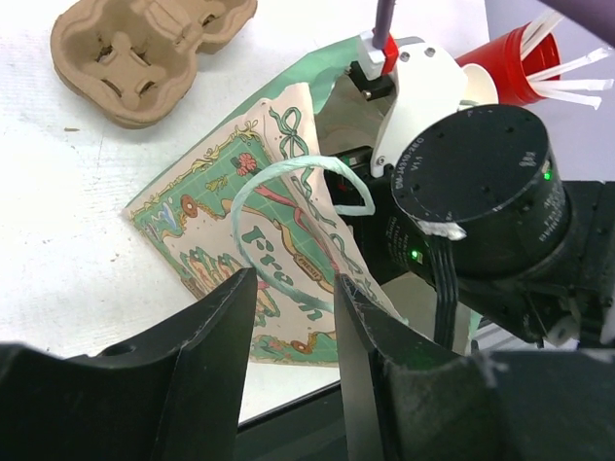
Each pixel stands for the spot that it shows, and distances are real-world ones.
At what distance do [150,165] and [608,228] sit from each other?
0.39 metres

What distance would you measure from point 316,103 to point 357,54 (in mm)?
39

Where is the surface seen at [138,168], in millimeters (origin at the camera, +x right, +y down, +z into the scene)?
(-176, -64, 396)

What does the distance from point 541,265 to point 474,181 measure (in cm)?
4.3

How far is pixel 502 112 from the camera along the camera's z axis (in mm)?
145

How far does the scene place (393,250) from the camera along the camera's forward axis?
0.24m

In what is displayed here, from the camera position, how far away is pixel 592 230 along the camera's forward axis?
0.14m

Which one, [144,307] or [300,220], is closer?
[300,220]

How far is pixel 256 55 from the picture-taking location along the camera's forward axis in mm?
471

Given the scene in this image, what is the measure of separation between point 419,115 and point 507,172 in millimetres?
96

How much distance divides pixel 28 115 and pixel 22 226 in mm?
103

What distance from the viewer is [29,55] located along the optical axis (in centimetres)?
35.2

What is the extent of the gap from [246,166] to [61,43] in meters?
0.22

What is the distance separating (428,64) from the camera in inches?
8.48

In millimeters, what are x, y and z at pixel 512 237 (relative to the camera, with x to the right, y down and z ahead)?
(73, 3, 136)

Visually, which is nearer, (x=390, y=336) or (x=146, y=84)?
(x=390, y=336)

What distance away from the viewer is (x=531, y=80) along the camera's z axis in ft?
1.84

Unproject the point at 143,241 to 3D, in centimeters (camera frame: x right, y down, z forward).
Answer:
(-17.0, 1.2, 39.6)

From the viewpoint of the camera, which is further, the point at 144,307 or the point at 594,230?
the point at 144,307

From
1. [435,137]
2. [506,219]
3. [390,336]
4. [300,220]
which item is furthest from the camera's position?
[300,220]

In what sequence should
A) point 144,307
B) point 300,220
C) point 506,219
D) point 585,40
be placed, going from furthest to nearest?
1. point 585,40
2. point 144,307
3. point 300,220
4. point 506,219

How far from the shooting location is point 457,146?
150mm

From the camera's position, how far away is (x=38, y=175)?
13.83 inches
